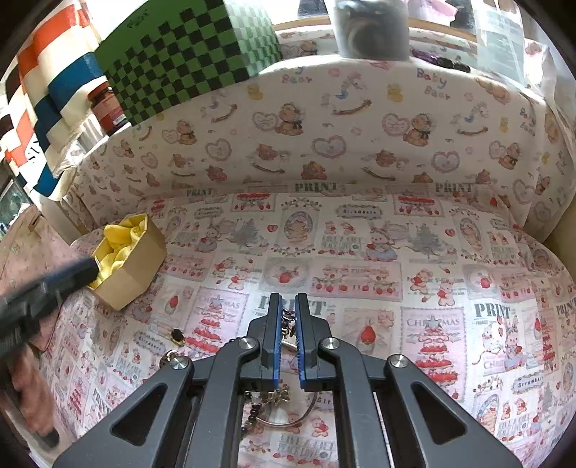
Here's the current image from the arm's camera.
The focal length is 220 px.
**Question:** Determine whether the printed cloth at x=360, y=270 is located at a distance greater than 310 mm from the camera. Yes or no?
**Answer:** No.

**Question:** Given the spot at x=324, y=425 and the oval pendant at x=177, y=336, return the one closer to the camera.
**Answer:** The spot at x=324, y=425.

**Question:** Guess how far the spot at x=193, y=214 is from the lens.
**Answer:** 265 mm.

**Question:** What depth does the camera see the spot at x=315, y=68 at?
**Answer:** 150 mm.

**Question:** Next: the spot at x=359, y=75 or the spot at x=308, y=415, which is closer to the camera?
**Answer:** The spot at x=308, y=415.

